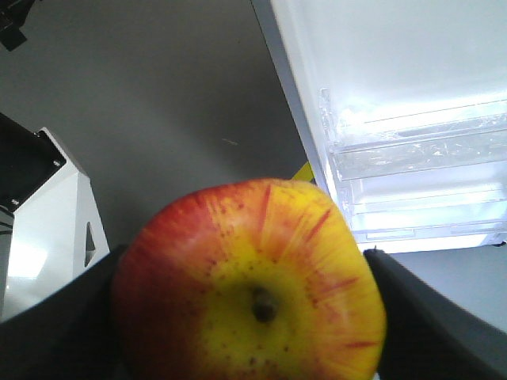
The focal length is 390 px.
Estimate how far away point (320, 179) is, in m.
0.611
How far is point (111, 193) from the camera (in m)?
1.416
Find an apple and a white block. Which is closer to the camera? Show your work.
Apple: at (249, 284), depth ~ 8.7 cm
White block: at (47, 230), depth ~ 46.6 cm
Comparison: 8.7 < 46.6
Closer: apple
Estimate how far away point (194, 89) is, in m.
1.522
